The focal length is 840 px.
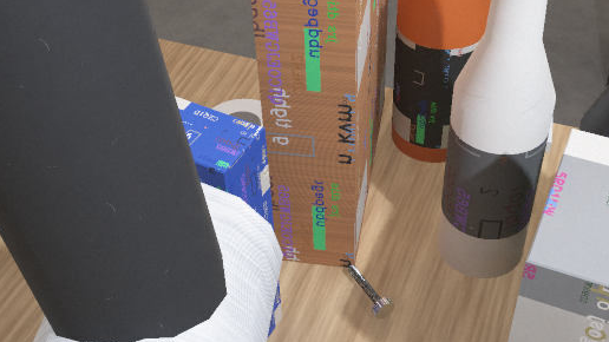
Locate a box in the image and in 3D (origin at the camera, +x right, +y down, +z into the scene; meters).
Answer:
(319, 38), at (0.008, -0.071, 0.447)

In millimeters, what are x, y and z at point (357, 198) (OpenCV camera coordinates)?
(34, 18, 542)

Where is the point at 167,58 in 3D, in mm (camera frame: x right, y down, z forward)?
(-124, -102, 760)

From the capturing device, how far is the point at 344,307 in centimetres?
55.3

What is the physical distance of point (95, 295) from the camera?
0.958 feet

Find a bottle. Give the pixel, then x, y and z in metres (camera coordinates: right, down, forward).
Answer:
(436, 39), at (0.090, -0.090, 0.569)

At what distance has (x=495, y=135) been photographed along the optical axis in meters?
0.477

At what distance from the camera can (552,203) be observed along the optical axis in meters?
0.383

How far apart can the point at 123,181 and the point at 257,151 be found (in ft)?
0.572

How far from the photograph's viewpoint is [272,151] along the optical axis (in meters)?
0.512

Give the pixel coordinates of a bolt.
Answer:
(379, 303)

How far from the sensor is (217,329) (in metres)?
0.331

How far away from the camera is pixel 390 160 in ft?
2.140

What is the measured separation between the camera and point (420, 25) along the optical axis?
567 mm
